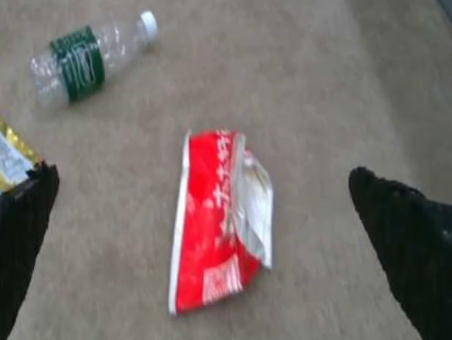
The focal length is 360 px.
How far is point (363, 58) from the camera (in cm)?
47.2
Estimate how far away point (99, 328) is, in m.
0.33
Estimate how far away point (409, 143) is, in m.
0.40
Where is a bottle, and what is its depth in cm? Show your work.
Location: (71, 70)
Edge pixels: (35, 84), (157, 30)
Apparent size = √((157 - 35)² + (84 - 30)²) = 133 px
Real size ≈ 17.5 cm
Depth = focal length × real size / apparent size = 360 × 17.5 / 133 = 47.4 cm
